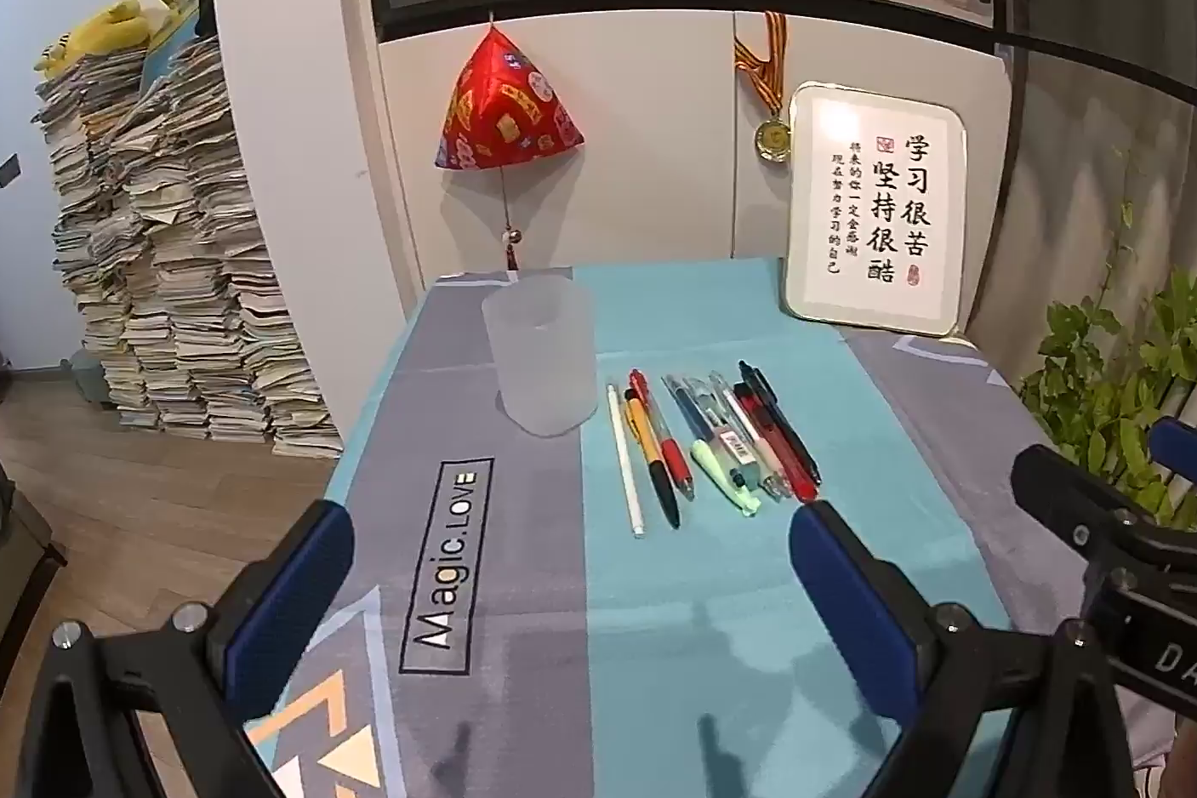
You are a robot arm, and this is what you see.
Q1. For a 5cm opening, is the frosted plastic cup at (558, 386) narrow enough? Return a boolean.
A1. false

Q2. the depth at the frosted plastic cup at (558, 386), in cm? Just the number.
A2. 36.4

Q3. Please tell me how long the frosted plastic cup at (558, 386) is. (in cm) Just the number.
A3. 11.7

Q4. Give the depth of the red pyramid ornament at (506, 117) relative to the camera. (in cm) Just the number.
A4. 57.9

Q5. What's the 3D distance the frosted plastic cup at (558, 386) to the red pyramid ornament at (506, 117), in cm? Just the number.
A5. 38.3

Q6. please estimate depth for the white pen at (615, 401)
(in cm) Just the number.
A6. 40.5

